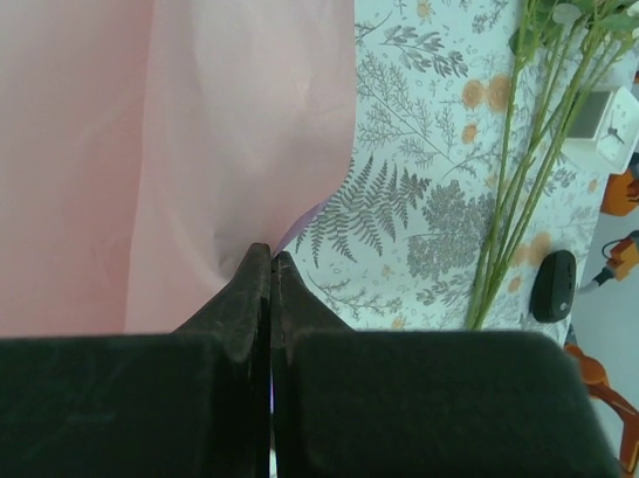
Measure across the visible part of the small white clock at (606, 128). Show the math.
True size ~ 9.7 cm
Endpoints: (589, 169), (624, 87)
Size in pixels = sqrt((624 - 589)**2 + (169 - 87)**2) = 89 px
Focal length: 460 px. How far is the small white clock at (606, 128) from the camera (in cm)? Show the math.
Distance = focal length * true size / size in pixels = 460 * 9.7 / 89 = 50.1 cm
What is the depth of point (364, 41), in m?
0.37
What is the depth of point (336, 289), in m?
0.42
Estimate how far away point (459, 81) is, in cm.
43.5
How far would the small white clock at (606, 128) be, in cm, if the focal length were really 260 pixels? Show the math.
Distance = focal length * true size / size in pixels = 260 * 9.7 / 89 = 28.3 cm
